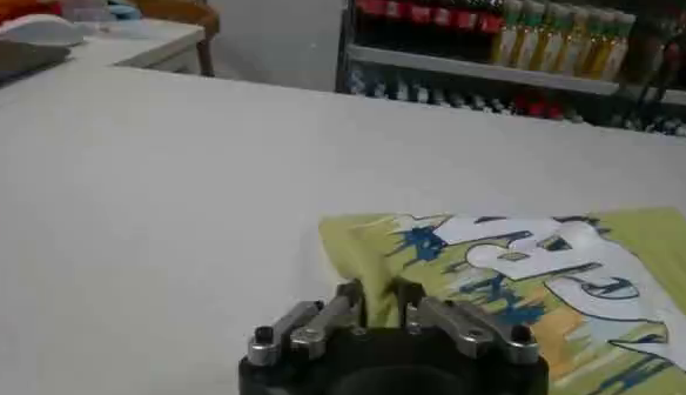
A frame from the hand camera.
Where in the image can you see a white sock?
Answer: White sock not found.
Find the cloth. Give the pixel, then the depth in centimetres.
Answer: [532, 282], 25.0 cm
Which is nearer to the camera, would you say: the point at [152, 247] or the point at [648, 74]?
Answer: point at [152, 247]
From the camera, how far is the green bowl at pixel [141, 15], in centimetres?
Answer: Not found.
